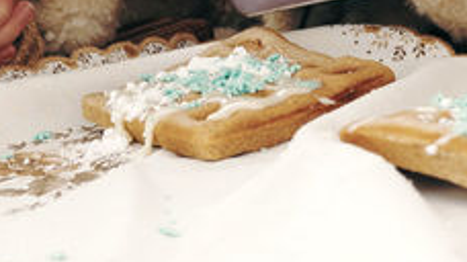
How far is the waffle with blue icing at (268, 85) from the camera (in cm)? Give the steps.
Opposite edges: (82, 111), (393, 74)
Actual size ≈ 12.7 cm
Apparent size = √((393 - 82)² + (111 - 74)²) = 313 px
Focal length ≈ 2230 px
Distance from the camera = focal length · actual size / apparent size = 2230 · 12.7 / 313 = 90.5 cm
